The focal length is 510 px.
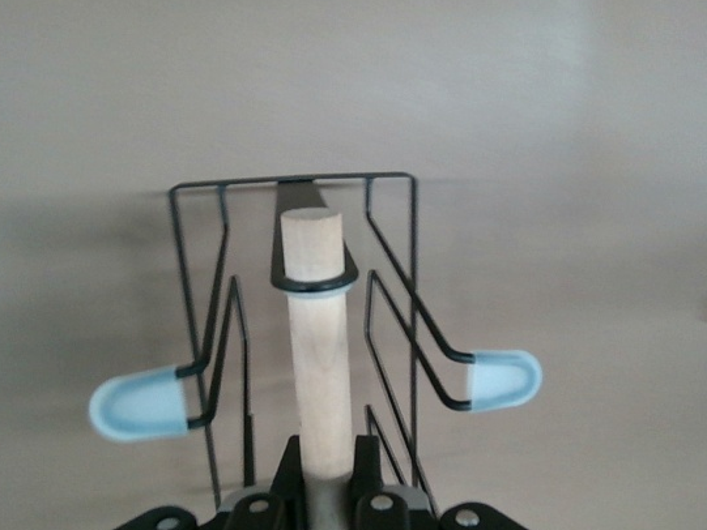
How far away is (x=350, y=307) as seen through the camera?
1.256 feet

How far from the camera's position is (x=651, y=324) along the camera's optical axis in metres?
0.434

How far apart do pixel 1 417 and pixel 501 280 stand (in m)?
0.375

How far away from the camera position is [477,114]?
1.205ft

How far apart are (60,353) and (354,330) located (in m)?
0.206

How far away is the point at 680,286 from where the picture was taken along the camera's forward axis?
1.412 feet

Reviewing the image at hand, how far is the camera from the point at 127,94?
32.5 centimetres

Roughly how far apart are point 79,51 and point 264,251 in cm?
16.8

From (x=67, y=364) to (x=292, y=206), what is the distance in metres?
0.206

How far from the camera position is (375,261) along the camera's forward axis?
1.239 feet

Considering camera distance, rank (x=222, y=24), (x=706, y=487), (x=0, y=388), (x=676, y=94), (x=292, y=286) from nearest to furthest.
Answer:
(x=292, y=286) → (x=222, y=24) → (x=0, y=388) → (x=676, y=94) → (x=706, y=487)

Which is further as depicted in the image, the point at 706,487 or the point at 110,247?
the point at 706,487

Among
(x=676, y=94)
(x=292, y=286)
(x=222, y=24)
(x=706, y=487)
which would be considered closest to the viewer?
(x=292, y=286)

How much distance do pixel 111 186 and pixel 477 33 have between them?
27.1 cm

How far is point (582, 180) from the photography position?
0.393 meters

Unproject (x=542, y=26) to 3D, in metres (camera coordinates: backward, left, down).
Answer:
(-0.363, -0.137, -0.172)

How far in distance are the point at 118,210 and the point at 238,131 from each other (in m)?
0.095

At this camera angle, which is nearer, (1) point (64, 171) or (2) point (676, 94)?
(1) point (64, 171)

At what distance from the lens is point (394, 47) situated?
0.348m

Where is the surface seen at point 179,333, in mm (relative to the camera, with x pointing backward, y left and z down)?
(-363, 124, 49)

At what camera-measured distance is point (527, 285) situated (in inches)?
15.88

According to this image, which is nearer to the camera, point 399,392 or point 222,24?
point 222,24

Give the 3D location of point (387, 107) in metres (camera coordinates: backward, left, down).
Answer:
(-0.356, -0.024, -0.110)
